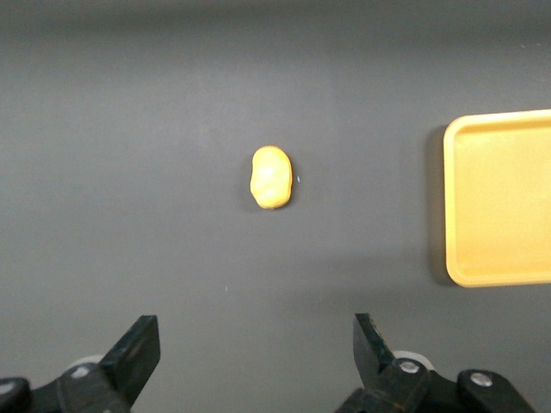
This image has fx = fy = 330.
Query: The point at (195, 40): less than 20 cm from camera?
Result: no
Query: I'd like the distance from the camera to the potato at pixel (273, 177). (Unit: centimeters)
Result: Approximately 49.7 cm.
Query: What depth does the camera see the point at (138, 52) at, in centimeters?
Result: About 53.0 cm.
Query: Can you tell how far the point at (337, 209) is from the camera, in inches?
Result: 21.4 in.
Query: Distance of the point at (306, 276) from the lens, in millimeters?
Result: It's roughly 556 mm from the lens.
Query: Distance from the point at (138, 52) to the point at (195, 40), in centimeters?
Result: Just about 9.4 cm.
